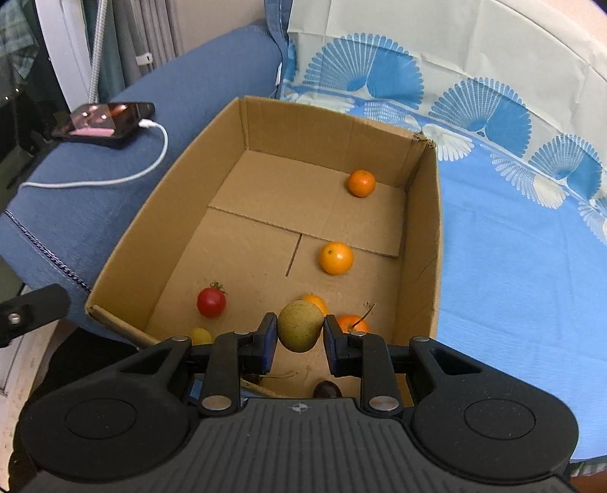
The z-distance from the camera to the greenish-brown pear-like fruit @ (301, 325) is 12.7 cm.
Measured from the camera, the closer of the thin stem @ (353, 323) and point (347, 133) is the thin stem @ (353, 323).
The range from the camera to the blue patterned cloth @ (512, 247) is 39.1 cm.
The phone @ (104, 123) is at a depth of 25.4 cm.
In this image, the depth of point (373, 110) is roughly 56.3 cm.
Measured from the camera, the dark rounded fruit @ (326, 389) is 24.6 cm away.
